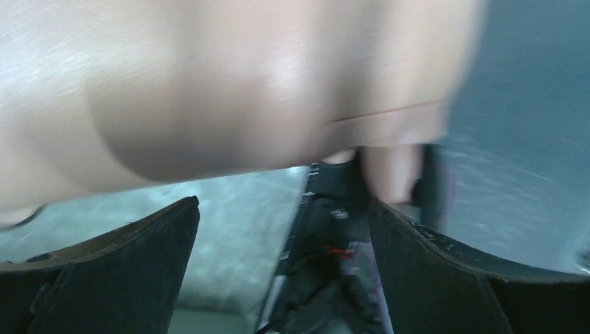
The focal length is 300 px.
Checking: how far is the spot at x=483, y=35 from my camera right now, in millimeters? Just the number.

341

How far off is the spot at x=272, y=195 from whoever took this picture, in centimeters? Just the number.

34.8

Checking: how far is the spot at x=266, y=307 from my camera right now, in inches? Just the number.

15.3

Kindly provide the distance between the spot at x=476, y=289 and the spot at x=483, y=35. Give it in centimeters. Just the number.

37.7

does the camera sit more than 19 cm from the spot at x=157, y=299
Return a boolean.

False

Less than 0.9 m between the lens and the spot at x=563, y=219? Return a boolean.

True

